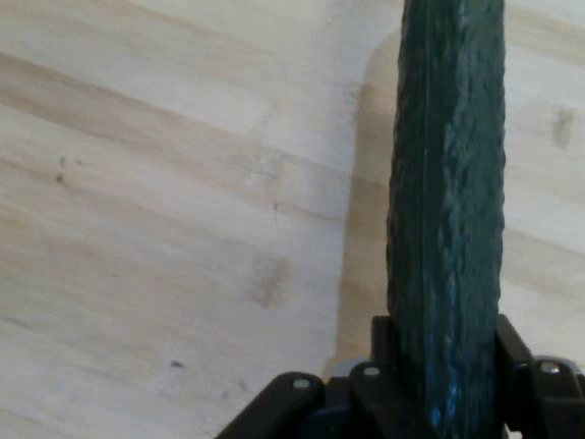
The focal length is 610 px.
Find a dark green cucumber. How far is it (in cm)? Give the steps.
Position in the image: (446, 219)
Endpoints: (388, 221), (503, 222)
Apparent size = sqrt((503 - 388)^2 + (222 - 221)^2) = 115 px
Real size ≈ 3.0 cm
Depth = focal length * real size / apparent size = 610 * 3.0 / 115 = 15.9 cm
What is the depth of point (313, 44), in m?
0.288
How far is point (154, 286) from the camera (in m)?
0.246
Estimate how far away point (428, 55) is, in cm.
16.7
